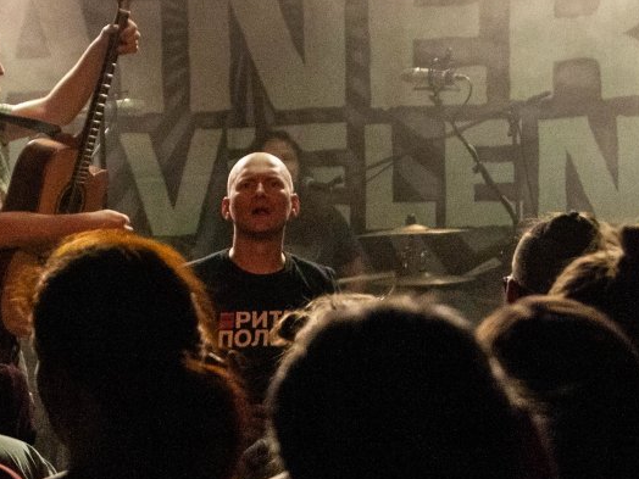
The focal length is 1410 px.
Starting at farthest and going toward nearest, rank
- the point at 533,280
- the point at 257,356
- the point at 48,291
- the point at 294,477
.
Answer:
the point at 257,356
the point at 533,280
the point at 48,291
the point at 294,477

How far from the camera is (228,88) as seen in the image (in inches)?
346

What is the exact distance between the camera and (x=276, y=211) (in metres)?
4.77

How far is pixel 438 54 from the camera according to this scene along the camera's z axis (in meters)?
8.47

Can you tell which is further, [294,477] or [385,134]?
[385,134]

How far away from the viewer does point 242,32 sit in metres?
8.81

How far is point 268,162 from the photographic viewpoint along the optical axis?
4.86 metres

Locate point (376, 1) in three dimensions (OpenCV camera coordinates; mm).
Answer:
(340, -1444, 8724)

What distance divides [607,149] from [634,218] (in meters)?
0.47

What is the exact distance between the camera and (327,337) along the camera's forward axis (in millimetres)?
991

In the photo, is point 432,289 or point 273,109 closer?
point 432,289

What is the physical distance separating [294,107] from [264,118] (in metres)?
0.20

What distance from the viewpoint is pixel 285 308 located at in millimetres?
4731

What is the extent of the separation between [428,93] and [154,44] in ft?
5.59

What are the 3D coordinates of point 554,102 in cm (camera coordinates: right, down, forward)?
(141, -82, 868)

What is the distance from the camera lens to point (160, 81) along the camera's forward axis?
28.7ft

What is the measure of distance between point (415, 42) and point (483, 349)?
309 inches

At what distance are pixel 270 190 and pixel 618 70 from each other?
4.45 m

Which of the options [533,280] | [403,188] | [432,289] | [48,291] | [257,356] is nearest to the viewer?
[48,291]

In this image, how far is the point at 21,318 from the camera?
4536mm

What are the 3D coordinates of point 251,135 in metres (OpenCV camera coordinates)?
(-0.42, -0.64, 8.73)

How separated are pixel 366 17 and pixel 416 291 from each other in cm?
259

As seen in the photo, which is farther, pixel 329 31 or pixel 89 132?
pixel 329 31
